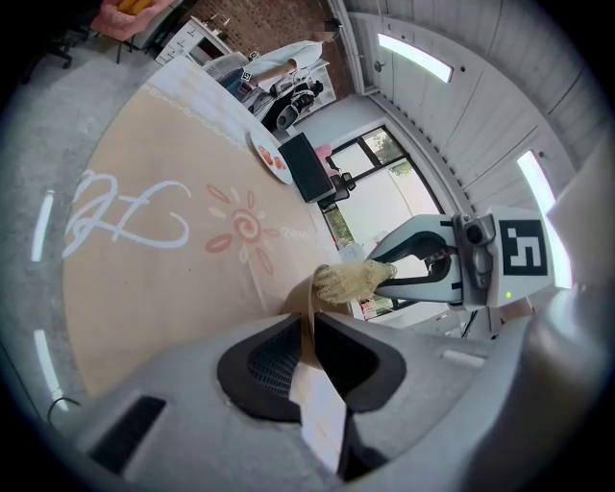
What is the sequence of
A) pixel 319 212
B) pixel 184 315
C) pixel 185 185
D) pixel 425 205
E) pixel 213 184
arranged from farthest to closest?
pixel 425 205
pixel 319 212
pixel 213 184
pixel 185 185
pixel 184 315

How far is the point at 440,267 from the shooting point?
0.137 metres

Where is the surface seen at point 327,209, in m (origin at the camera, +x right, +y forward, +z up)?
(0.358, 2.637, 0.636)

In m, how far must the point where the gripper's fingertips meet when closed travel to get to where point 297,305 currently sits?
0.020

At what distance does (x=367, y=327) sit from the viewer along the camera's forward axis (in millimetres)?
74

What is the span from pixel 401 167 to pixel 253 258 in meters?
3.404

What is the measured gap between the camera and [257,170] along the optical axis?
22.9 cm

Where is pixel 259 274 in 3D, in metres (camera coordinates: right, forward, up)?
(-0.049, 0.143, -0.032)

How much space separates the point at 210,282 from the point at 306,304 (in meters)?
0.077

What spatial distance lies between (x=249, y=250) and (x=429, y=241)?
199 mm

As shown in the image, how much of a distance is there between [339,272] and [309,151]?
40.0 centimetres

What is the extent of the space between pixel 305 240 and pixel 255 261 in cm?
16.6

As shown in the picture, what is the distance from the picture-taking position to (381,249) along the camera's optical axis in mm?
150

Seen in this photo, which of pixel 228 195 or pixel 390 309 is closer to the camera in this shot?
pixel 228 195

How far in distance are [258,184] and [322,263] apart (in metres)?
0.219

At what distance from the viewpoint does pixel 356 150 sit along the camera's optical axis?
9.229 ft

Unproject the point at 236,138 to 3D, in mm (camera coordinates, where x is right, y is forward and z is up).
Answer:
(-123, 204, 181)

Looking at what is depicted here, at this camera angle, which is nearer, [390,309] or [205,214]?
[205,214]

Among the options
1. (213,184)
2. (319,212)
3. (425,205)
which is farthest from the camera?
(425,205)

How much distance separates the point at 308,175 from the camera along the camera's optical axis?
411 millimetres

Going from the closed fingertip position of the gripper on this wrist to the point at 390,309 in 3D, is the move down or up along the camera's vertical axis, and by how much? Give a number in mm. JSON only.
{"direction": "down", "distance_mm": 1210}

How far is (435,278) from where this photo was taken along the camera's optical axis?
0.390ft

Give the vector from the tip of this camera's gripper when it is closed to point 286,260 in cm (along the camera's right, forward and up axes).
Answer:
(-3.8, 9.1, 2.8)

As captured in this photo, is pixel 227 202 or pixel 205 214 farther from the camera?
pixel 227 202

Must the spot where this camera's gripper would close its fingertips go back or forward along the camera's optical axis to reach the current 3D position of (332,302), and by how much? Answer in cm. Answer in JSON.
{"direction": "forward", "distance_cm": 2.5}

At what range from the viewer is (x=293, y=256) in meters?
0.225

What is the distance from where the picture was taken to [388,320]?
6.975 ft
